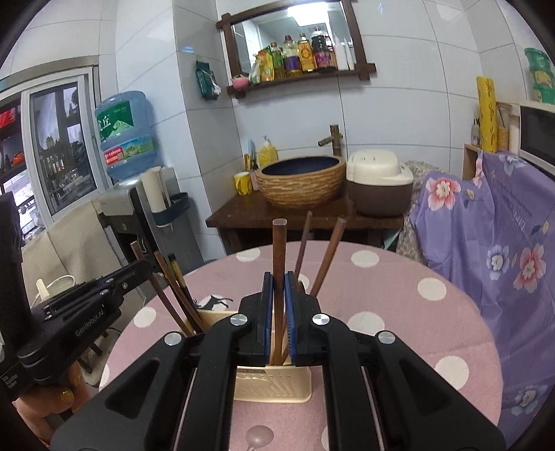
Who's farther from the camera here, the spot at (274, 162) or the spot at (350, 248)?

The more distant is the spot at (274, 162).

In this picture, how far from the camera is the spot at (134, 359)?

About 30.2 centimeters.

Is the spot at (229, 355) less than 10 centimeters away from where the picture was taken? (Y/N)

Y.

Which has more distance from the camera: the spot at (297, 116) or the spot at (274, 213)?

The spot at (297, 116) is more distant.

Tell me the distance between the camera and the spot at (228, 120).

I'd estimate 103.9 centimeters.

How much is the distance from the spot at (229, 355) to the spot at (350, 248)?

About 52.5 centimeters apart.

